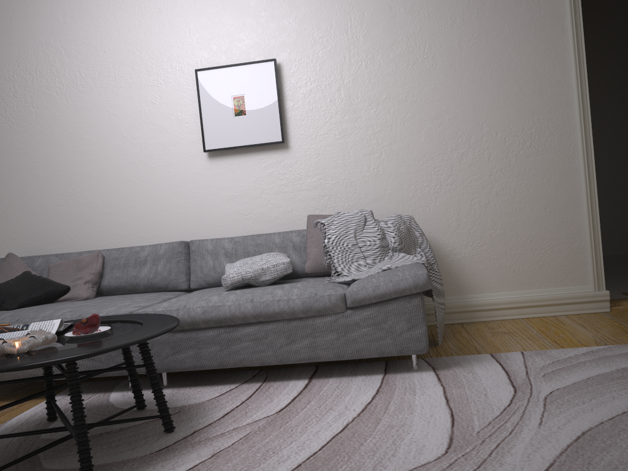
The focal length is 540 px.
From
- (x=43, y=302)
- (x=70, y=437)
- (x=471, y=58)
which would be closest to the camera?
(x=70, y=437)

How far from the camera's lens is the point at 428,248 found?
133 inches

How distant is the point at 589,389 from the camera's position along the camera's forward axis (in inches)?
85.2

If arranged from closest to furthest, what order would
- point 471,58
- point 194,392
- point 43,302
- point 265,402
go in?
point 265,402 < point 194,392 < point 43,302 < point 471,58

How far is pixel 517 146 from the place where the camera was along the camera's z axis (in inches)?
142

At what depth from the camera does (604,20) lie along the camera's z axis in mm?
6665

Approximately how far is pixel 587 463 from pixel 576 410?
0.42 meters

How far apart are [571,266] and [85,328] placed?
294 cm

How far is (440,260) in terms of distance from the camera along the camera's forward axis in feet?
12.1

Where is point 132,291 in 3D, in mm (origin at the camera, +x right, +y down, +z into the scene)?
(-1330, 364, 3562)

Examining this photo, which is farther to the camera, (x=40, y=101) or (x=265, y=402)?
(x=40, y=101)

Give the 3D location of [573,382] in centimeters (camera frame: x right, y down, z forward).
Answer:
(99, 61, 226)

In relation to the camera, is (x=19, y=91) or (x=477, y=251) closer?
(x=477, y=251)

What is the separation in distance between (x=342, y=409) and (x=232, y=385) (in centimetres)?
74

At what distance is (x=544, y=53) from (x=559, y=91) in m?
0.27

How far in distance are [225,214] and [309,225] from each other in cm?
79

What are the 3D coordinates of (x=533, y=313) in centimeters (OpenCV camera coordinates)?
(132, 52, 362)

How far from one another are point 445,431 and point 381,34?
8.91ft

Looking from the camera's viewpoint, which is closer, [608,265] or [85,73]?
[85,73]

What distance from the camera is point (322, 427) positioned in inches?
80.7

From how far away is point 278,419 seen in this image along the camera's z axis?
2180 millimetres

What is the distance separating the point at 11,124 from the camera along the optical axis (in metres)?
4.02

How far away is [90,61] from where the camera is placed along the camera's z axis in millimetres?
3925
